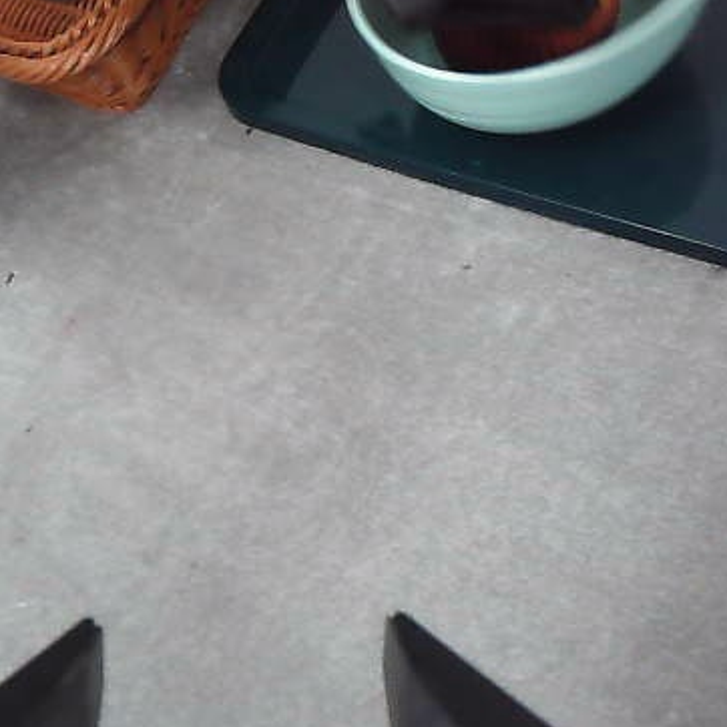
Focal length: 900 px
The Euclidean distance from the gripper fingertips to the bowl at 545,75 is 21.6 centimetres.
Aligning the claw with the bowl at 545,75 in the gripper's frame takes 8.9 centimetres to the right and 7.2 centimetres up.
